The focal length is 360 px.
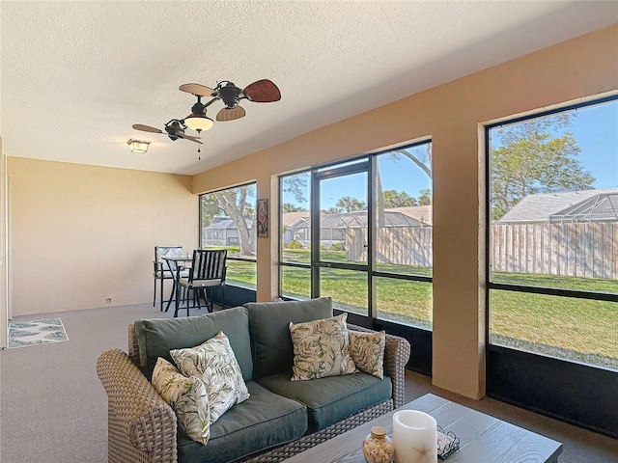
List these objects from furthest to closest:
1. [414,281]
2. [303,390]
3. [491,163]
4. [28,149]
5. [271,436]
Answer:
[28,149], [414,281], [491,163], [303,390], [271,436]

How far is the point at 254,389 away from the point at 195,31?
2.22m

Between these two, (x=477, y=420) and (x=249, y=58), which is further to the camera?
(x=249, y=58)

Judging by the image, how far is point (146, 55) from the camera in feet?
8.45

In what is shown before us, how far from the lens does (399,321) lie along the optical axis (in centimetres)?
364

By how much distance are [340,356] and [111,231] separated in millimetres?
5915

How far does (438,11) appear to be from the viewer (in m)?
2.07

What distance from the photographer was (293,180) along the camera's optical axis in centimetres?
514

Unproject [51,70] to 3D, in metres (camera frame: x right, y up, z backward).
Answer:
(-2.01, 1.25, -2.80)

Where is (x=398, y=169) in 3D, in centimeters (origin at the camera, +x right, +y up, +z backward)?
(92, 64, -369)

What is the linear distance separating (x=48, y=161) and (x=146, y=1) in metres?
5.37

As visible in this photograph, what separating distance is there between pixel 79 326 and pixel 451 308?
16.4 ft

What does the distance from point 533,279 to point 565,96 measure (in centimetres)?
128

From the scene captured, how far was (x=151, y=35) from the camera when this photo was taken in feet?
7.61

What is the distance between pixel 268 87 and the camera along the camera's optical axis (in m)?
2.40

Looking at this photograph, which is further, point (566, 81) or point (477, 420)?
point (566, 81)

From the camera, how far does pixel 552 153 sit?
2.61 m

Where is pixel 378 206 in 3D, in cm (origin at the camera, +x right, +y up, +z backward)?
(75, 27, -388)

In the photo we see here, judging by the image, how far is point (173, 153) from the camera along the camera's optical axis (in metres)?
5.62

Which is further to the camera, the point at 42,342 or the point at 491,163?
the point at 42,342

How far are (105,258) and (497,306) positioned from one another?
6.42m

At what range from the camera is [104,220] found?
6.59 meters

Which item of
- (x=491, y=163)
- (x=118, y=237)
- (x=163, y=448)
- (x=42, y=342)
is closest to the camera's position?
(x=163, y=448)
